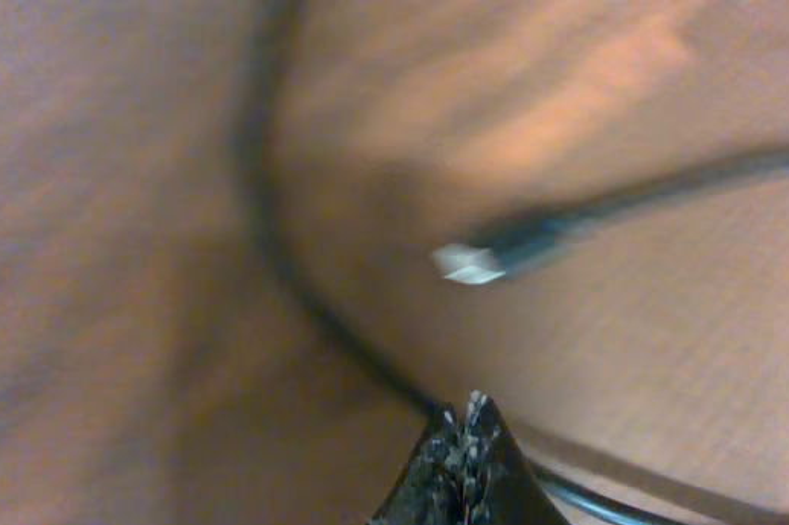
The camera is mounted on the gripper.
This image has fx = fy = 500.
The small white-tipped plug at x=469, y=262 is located 1.8 inches from the end effector's fingertips.
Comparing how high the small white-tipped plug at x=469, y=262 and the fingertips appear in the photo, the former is higher.
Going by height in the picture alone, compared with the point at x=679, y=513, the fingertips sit higher.
